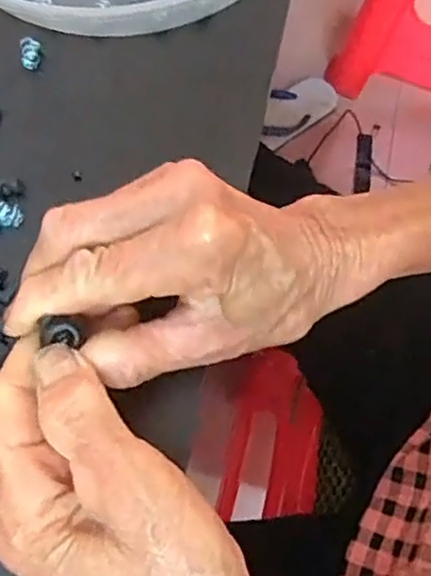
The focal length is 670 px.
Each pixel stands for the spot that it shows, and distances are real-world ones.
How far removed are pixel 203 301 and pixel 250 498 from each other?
2.653ft

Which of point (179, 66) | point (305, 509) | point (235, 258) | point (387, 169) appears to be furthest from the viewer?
point (387, 169)

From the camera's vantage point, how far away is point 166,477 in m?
0.210

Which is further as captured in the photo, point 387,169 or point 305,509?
point 387,169

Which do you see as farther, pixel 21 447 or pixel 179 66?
pixel 179 66

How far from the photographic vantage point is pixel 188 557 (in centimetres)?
20.4

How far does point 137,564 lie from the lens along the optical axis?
0.665 ft

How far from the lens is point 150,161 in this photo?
1.137 ft

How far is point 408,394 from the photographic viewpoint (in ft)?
1.705

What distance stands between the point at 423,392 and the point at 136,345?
1.118 feet

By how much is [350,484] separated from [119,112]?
322mm

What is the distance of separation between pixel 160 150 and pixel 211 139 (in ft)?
0.093

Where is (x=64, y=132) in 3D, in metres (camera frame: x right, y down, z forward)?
(-0.078, -0.080, 0.335)

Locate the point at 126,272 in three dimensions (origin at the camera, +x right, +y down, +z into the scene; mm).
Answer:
(-30, -6, 224)

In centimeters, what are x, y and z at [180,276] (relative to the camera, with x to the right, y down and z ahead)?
(-1.2, -0.4, 22.5)

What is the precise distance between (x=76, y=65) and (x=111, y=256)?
0.151 m

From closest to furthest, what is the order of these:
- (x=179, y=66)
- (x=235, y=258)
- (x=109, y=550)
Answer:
(x=109, y=550), (x=235, y=258), (x=179, y=66)

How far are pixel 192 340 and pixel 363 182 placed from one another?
36.71 inches

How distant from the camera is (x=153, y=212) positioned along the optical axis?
0.755ft

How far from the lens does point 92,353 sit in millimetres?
233

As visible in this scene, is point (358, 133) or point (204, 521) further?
point (358, 133)

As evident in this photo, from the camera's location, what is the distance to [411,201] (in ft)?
0.957

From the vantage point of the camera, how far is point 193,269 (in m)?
0.223
